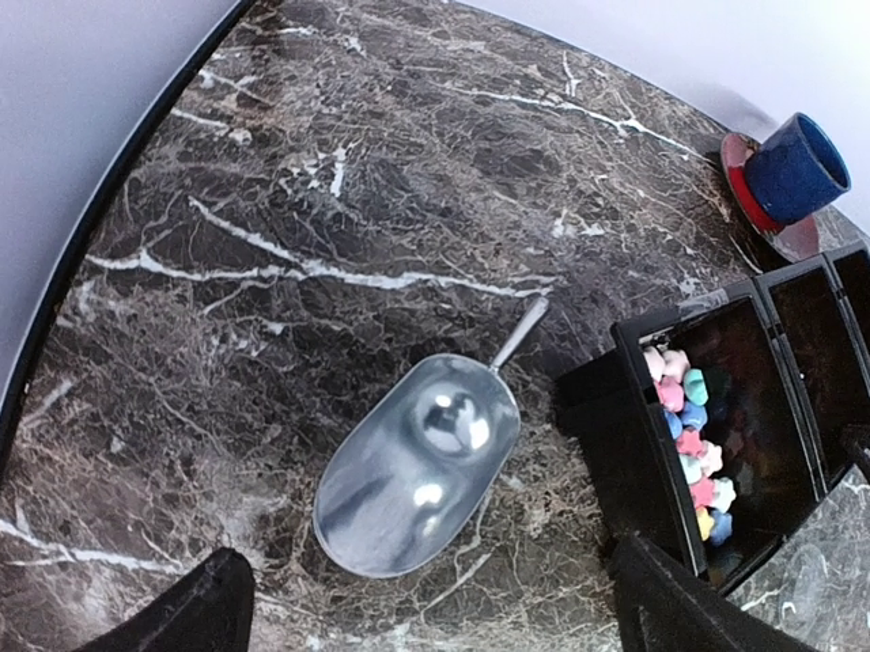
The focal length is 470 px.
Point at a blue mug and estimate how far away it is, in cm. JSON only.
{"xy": [795, 173], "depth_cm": 31.2}
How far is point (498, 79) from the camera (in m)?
0.34
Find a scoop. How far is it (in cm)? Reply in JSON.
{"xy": [409, 476], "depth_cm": 16.8}
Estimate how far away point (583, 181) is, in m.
0.32
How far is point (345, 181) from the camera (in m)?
0.28
